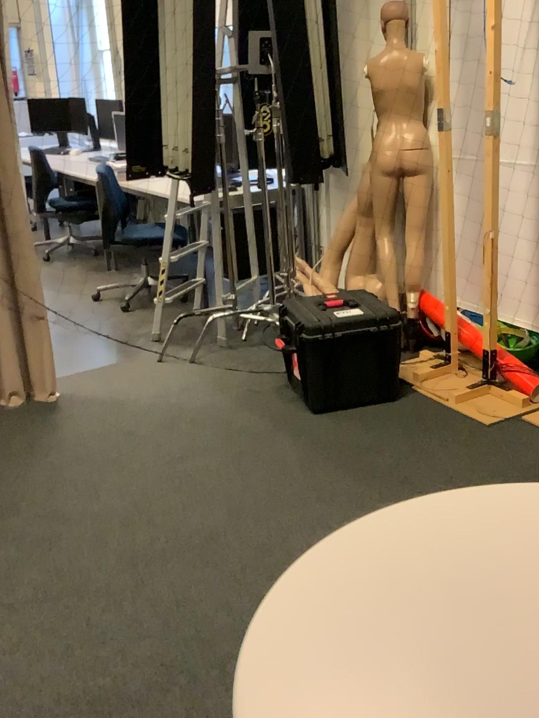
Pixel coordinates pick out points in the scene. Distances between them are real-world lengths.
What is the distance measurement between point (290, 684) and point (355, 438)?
7.79ft

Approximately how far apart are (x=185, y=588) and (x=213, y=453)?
0.91 metres

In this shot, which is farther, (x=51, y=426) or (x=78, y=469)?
(x=51, y=426)

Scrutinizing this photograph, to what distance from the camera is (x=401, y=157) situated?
13.4 feet

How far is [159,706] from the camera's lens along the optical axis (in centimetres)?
209

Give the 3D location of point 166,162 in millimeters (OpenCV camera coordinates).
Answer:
(-527, -1012, 4157)

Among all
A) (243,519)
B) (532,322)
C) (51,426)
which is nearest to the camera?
(243,519)

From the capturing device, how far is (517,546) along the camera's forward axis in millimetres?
1365

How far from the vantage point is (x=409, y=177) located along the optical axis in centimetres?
409

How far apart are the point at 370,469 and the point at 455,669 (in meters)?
2.08

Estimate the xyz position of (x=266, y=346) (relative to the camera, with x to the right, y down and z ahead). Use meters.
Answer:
(-0.01, -0.07, 4.59)

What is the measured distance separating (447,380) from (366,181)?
1172 millimetres

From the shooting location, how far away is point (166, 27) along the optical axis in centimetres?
388

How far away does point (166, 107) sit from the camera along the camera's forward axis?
4041 mm

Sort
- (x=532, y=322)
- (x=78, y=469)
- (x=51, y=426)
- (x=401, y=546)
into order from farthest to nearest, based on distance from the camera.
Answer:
(x=532, y=322) > (x=51, y=426) > (x=78, y=469) > (x=401, y=546)

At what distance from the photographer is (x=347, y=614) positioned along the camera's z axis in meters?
1.23

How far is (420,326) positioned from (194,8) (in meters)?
1.95

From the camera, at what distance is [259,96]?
4567mm

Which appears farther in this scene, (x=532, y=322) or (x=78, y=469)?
(x=532, y=322)

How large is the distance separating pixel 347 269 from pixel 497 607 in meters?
3.40

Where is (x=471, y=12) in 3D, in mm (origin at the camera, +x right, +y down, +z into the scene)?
(845, -1455, 3339)

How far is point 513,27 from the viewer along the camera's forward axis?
3529mm
